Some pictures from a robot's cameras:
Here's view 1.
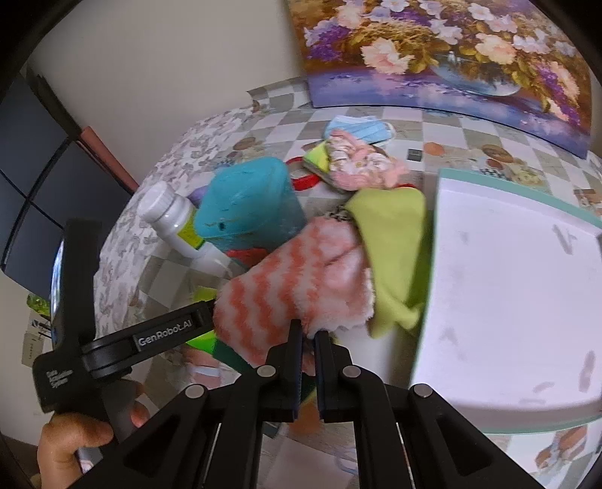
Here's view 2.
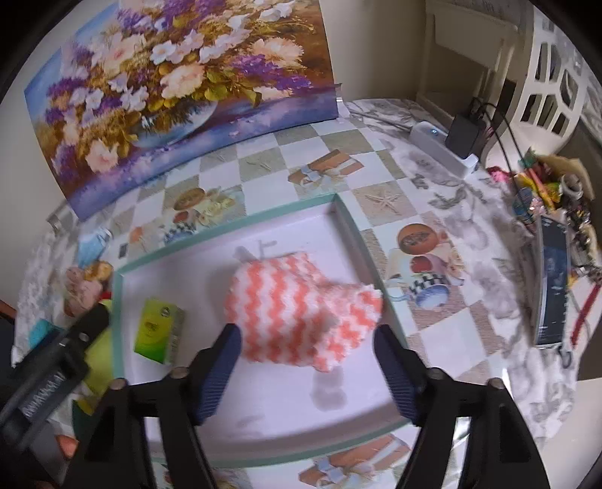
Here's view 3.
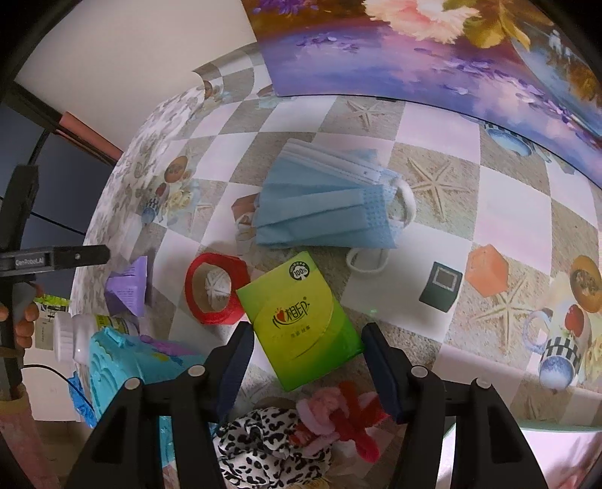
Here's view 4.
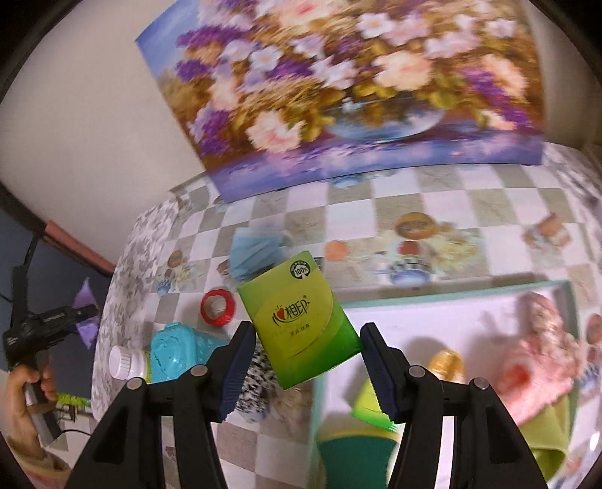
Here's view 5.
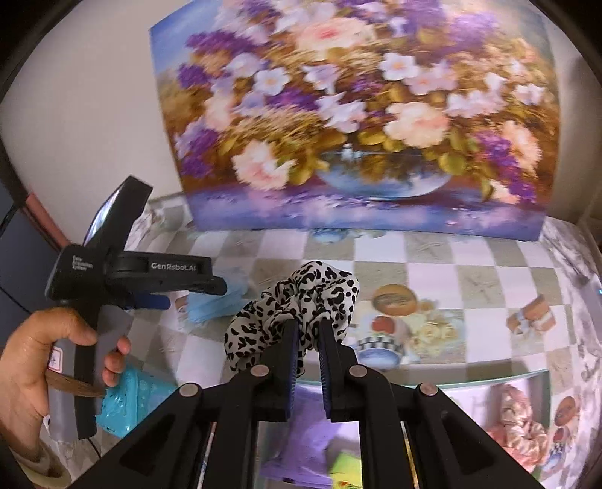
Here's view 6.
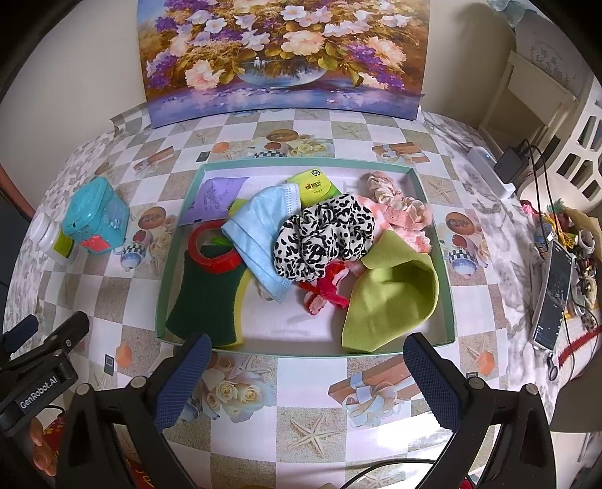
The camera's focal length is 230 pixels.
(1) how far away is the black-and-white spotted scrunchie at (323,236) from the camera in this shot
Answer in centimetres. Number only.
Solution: 17.9
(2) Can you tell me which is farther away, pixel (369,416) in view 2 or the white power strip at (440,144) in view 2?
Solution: white power strip at (440,144) in view 2
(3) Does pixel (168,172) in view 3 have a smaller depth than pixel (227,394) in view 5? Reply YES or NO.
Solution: NO
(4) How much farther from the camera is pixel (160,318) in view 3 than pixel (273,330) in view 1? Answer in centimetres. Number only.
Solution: 7.0
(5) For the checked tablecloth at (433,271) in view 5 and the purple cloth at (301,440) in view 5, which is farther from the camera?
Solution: checked tablecloth
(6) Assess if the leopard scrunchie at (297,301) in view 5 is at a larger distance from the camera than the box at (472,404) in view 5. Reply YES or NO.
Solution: NO
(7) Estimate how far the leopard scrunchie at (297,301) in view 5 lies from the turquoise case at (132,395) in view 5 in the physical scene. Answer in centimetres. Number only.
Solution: 18.8
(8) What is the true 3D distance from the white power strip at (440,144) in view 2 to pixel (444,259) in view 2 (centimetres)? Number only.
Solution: 18.9
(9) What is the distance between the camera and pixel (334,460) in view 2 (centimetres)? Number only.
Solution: 15.3
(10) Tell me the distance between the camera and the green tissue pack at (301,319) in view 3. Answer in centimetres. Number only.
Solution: 11.2
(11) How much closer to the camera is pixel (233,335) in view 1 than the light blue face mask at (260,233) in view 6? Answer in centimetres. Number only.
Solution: 5.6
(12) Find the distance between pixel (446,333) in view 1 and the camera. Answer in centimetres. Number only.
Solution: 15.5
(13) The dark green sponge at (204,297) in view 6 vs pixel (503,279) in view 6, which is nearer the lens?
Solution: dark green sponge at (204,297) in view 6
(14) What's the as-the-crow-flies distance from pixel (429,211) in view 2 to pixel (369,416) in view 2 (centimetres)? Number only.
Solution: 24.0
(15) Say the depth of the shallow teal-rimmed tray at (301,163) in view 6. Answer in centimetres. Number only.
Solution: 28.3
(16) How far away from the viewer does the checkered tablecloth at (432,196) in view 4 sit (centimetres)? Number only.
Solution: 26.2
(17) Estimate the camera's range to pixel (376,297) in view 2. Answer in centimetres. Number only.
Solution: 19.0
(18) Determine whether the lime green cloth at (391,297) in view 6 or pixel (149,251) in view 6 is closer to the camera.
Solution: lime green cloth at (391,297) in view 6
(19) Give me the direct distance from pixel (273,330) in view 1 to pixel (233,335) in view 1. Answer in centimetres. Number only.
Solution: 3.0
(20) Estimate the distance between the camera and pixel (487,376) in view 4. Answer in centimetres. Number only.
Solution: 15.5
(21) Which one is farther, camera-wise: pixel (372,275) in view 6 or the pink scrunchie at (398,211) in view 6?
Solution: pink scrunchie at (398,211) in view 6
